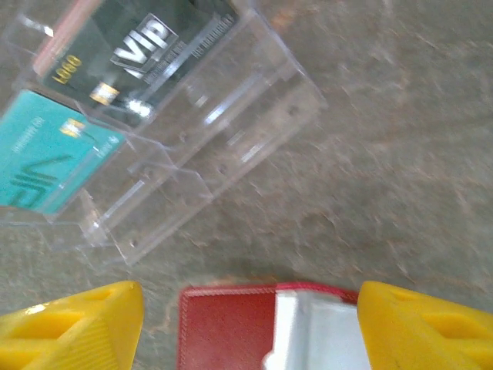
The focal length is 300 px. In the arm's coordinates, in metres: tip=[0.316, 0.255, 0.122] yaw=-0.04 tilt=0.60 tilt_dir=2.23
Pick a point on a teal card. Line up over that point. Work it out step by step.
Teal card: at (54, 157)
Spot straight below the gripper: (316, 237)
Gap right in the image ≈ -0.136 m
Gap up in the image ≈ 0.049 m
Image right, in the arm's axes = (cos(yaw), sin(yaw)) = (cos(-0.04), sin(-0.04)) = (0.999, -0.040)
Image up, in the arm's axes = (-sin(yaw), cos(yaw)) = (0.040, 0.999)
Move = gap right × image right + gap up × image up = -0.136 × (0.999, -0.040) + 0.049 × (0.040, 0.999) = (-0.134, 0.054) m
Target = tip + move = (0.316, 0.255) + (-0.134, 0.054) = (0.182, 0.309) m
Distance to move = √((-0.134)² + 0.054²) = 0.144 m
Already lined up (within 0.02 m)? 0.144 ≥ 0.02, so no
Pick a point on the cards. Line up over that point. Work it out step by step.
Cards: at (146, 47)
Spot straight below the gripper: (316, 237)
Gap right in the image ≈ -0.066 m
Gap up in the image ≈ 0.099 m
Image right, in the arm's axes = (cos(yaw), sin(yaw)) = (cos(-0.04), sin(-0.04)) = (0.999, -0.040)
Image up, in the arm's axes = (-sin(yaw), cos(yaw)) = (0.040, 0.999)
Move = gap right × image right + gap up × image up = -0.066 × (0.999, -0.040) + 0.099 × (0.040, 0.999) = (-0.062, 0.102) m
Target = tip + move = (0.316, 0.255) + (-0.062, 0.102) = (0.254, 0.357) m
Distance to move = √((-0.062)² + 0.102²) = 0.119 m
Already lined up (within 0.02 m)? 0.119 ≥ 0.02, so no
